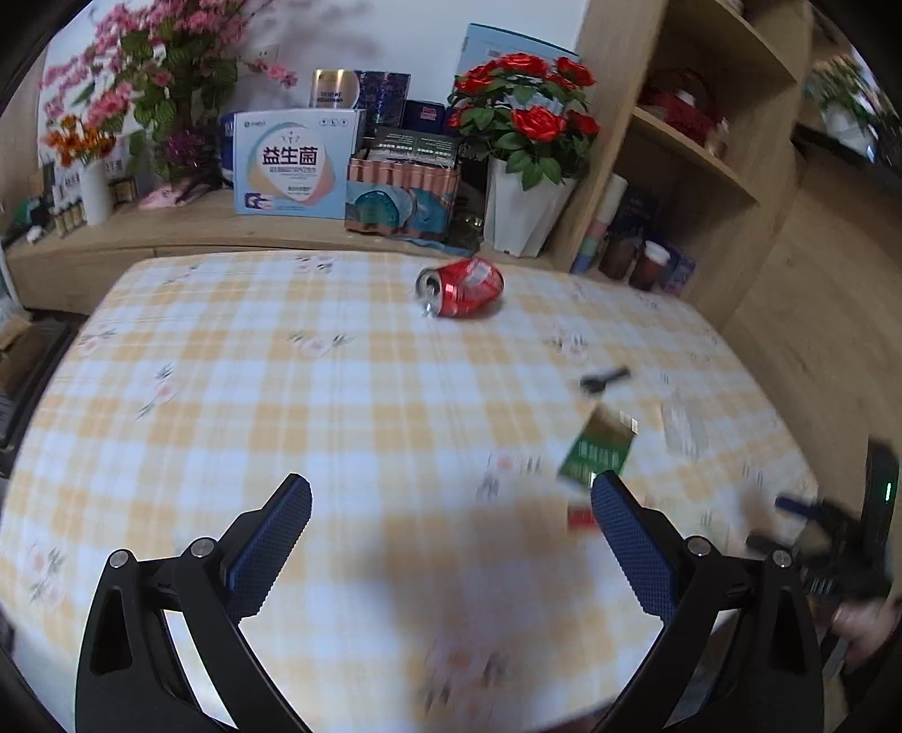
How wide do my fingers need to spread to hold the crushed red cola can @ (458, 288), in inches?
4.3 in
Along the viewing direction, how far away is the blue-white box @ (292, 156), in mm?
536 mm
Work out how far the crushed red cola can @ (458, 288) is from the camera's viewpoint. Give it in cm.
38.5 cm
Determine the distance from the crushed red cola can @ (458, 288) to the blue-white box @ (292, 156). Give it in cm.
48.6 cm
